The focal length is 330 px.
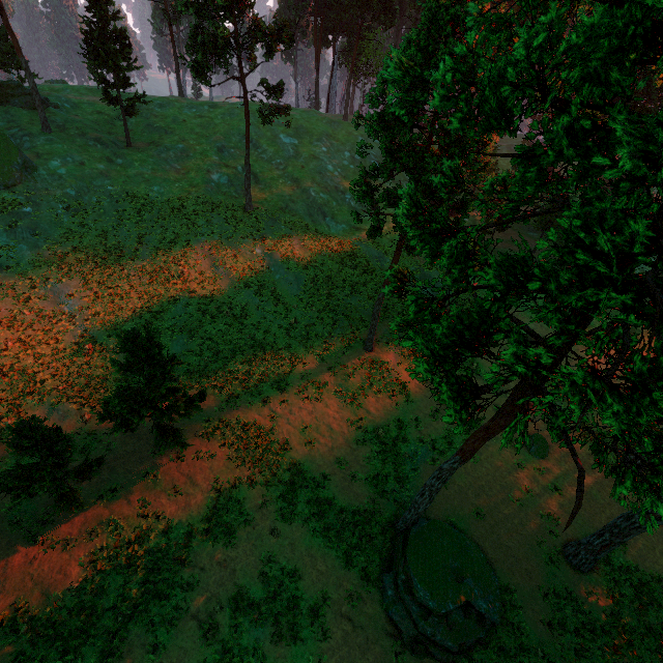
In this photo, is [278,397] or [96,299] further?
[96,299]

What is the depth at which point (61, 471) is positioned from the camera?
14.1 m

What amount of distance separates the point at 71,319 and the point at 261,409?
15.7 meters

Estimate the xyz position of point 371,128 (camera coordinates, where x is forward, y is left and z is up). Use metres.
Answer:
(16.97, -2.04, 10.37)

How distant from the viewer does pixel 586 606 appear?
1669 cm

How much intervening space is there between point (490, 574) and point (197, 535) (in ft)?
49.8

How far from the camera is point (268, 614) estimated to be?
49.0 ft

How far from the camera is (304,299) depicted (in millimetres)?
30812

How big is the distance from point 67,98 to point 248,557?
2171 inches

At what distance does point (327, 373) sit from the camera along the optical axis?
26422mm

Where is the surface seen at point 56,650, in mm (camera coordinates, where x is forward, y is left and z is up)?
(12625, 10475, -12132)

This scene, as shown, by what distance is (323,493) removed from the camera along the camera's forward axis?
64.0 feet

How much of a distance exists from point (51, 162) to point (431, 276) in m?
39.0

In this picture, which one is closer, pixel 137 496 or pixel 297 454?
pixel 137 496

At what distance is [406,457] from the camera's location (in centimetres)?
2159

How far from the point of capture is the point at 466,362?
2900cm

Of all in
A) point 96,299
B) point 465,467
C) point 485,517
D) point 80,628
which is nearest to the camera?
point 80,628

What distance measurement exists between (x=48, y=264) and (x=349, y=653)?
3231 cm

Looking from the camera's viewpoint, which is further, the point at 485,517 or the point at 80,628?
the point at 485,517

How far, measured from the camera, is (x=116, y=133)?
39219mm

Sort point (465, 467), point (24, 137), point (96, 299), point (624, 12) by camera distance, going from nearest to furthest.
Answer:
point (624, 12) → point (465, 467) → point (96, 299) → point (24, 137)

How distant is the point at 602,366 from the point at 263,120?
125 ft

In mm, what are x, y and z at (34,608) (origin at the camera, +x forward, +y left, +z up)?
(13258, 11870, -11083)
